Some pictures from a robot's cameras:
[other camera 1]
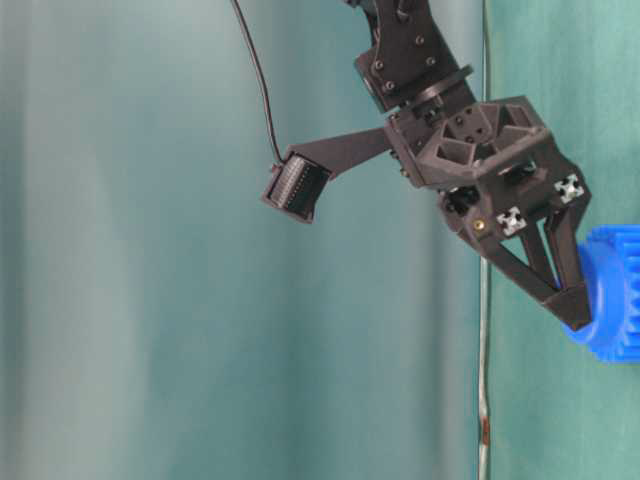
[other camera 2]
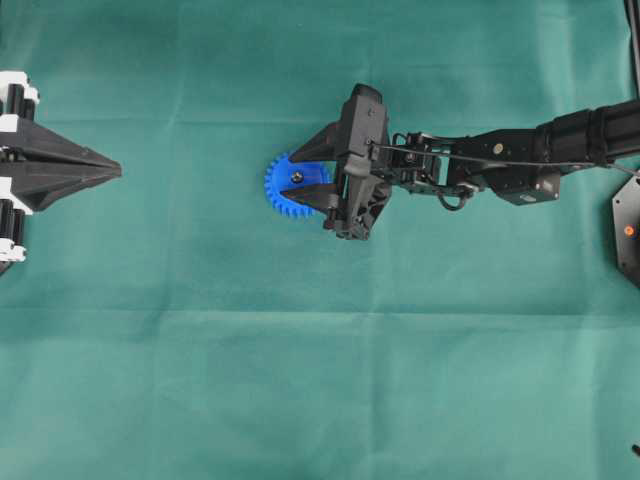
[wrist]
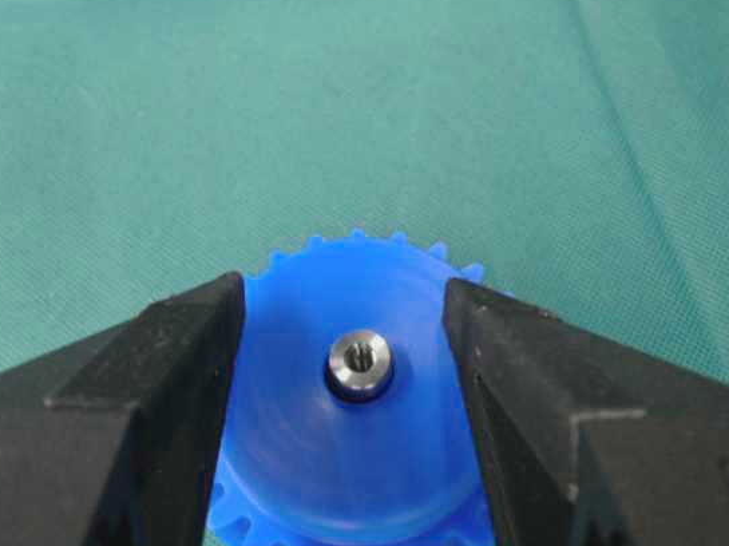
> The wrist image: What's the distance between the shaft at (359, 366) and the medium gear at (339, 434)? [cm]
A string stretched from the shaft at (359, 366) to the medium gear at (339, 434) would measure 1.3 centimetres.
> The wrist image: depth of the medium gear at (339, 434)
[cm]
The estimated depth of the medium gear at (339, 434) from the camera is 16.2 centimetres.
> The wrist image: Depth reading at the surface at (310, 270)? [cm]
Measured from the camera, the surface at (310, 270) is 17.8 centimetres away.
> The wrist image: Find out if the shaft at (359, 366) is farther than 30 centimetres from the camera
no
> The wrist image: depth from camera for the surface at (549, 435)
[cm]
The surface at (549, 435) is at a depth of 10.4 centimetres.
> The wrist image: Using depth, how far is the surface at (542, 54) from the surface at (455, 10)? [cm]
Between the surface at (542, 54) and the surface at (455, 10), the distance is 3.1 centimetres.
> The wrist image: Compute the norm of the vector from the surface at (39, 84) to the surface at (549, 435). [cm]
Straight-line distance, the surface at (39, 84) to the surface at (549, 435): 21.3 centimetres.
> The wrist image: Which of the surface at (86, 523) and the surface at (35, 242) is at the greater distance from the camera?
Of the surface at (86, 523) and the surface at (35, 242), the more distant from the viewpoint is the surface at (35, 242).
